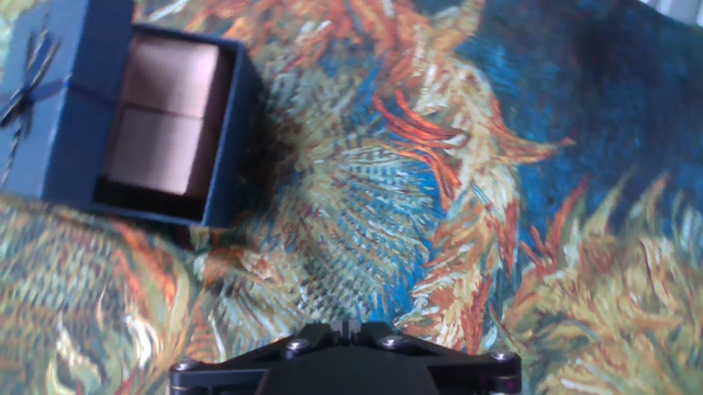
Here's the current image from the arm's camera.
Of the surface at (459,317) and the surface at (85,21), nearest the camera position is the surface at (85,21).
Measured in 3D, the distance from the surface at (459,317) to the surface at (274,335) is 16.0 centimetres.
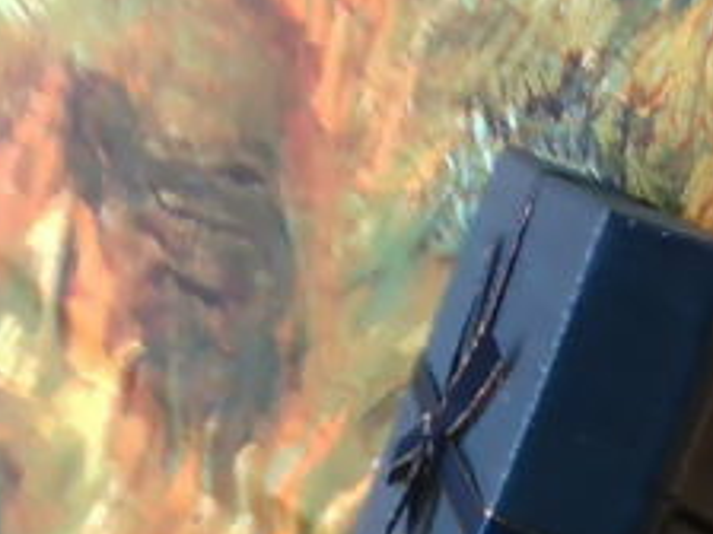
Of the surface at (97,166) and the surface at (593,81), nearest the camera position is the surface at (593,81).
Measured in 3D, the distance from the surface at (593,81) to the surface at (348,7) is 11.3 centimetres.
